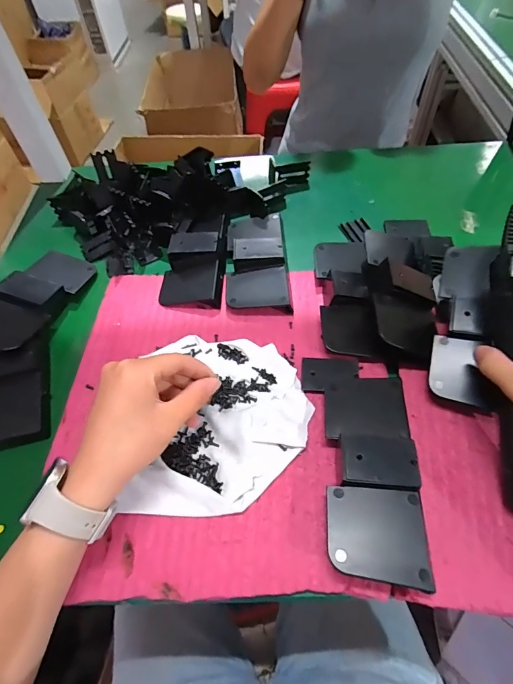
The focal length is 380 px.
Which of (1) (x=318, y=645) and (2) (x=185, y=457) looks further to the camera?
(1) (x=318, y=645)

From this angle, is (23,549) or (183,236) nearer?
(23,549)

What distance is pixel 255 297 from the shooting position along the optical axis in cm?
42.2

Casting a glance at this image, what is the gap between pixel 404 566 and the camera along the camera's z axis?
0.259m

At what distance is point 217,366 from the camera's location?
0.384 metres

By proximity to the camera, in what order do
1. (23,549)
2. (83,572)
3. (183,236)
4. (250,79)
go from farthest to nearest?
(250,79) > (183,236) > (83,572) > (23,549)

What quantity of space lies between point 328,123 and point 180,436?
27.89 inches

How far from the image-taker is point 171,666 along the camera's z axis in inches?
17.60

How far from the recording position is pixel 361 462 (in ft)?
0.971

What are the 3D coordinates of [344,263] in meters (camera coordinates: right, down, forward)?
(0.103, -0.092, 0.440)

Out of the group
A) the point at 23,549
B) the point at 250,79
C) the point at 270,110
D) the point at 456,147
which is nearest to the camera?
the point at 23,549

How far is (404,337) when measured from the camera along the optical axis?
14.46 inches

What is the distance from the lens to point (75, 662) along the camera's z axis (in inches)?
31.50

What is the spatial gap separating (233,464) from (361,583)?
5.08 inches

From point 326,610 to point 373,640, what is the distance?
0.189ft

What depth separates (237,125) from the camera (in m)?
1.528

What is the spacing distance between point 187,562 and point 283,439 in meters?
0.123

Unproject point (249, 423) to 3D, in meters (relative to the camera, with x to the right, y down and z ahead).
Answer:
(-0.006, 0.074, 0.341)

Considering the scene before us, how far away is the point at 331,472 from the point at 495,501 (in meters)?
0.131

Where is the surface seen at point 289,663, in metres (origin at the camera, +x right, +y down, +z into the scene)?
(0.039, 0.382, 0.446)

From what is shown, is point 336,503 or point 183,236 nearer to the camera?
point 336,503

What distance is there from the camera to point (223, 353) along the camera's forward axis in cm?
39.1

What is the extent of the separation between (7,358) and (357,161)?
0.553 m
